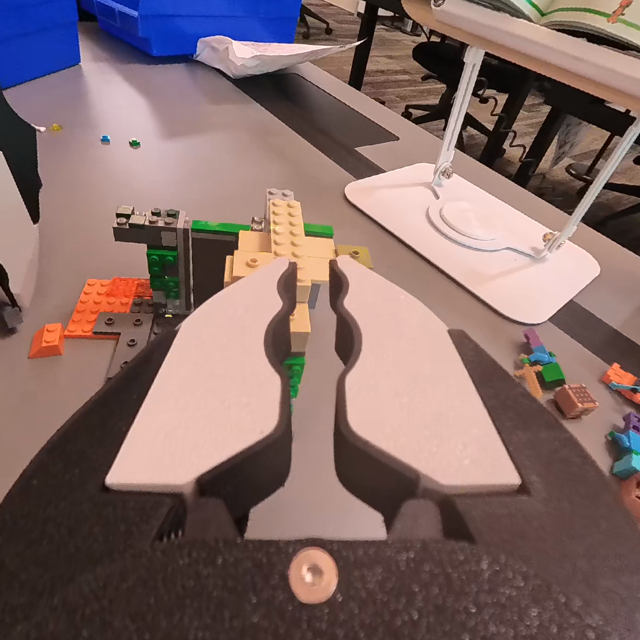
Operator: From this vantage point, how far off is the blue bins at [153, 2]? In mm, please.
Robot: About 504 millimeters.
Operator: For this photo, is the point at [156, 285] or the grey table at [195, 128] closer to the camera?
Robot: The point at [156, 285].
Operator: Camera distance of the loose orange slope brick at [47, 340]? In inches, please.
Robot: About 8.9 inches.
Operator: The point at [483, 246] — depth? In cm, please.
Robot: About 37.6 centimeters.
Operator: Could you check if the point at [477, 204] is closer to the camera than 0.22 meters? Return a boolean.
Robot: False
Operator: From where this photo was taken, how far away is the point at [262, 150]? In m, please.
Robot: About 0.446 meters.
